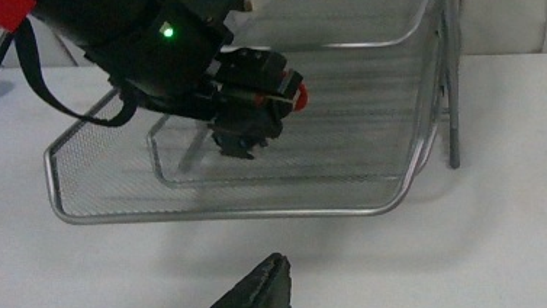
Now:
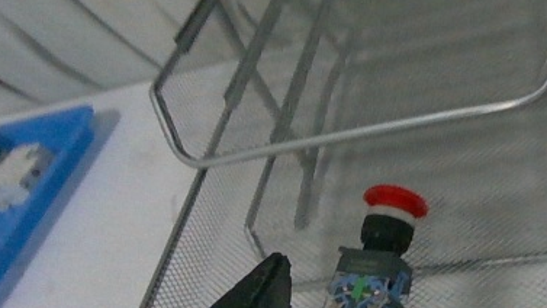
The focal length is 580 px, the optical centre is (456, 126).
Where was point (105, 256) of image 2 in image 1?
out of view
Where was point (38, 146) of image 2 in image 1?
out of view
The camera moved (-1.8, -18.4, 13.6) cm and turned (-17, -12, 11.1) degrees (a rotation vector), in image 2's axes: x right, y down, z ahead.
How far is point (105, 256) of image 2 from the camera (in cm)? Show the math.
In image 1: out of view, so can't triangulate
Depth by eye ~ 54.4 cm
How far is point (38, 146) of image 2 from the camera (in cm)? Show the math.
In image 1: out of view, so can't triangulate
Depth by eye ~ 66.1 cm
